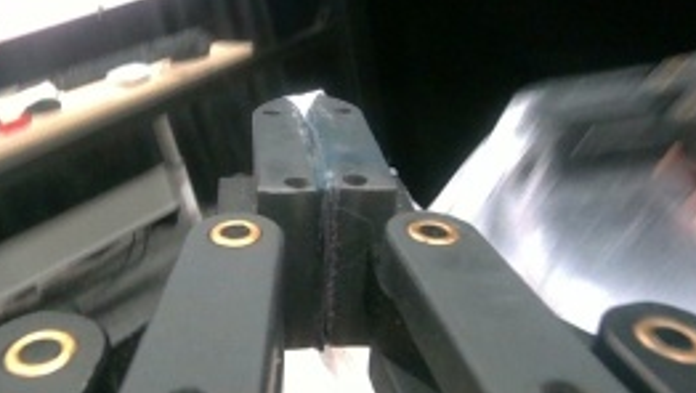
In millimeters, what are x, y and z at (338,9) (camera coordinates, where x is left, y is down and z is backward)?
(24, -422, -1298)

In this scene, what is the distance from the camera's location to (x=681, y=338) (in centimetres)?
6.9

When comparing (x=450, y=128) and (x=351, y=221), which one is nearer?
(x=351, y=221)

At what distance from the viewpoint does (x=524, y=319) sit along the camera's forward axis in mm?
66

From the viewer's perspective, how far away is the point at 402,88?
1.406 metres

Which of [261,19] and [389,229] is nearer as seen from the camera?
[389,229]

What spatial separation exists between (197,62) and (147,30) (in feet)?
1.310

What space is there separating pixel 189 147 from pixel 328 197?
1.982 m

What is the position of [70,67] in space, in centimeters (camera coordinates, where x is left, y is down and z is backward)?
(75.8, -35.3, -148.4)

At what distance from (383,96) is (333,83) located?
0.422 ft

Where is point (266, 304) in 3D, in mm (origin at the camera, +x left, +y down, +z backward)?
(9, 12, -65)

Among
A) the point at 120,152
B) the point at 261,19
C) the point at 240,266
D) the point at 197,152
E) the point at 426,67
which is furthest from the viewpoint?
the point at 197,152

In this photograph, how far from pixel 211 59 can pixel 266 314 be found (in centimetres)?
134.3

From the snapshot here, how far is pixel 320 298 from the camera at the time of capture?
9.6cm

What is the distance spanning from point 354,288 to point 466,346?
0.116ft

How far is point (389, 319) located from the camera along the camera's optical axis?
0.290ft

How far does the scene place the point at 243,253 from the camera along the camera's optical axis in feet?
0.242

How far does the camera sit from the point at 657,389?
60 mm

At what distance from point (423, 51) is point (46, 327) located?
52.09 inches

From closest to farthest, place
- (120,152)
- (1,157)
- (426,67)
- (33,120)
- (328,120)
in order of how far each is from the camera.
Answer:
(328,120), (1,157), (33,120), (426,67), (120,152)

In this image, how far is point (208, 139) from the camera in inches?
79.45

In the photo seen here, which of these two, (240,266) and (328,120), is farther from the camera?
(328,120)

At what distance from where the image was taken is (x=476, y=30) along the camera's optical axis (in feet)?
4.007
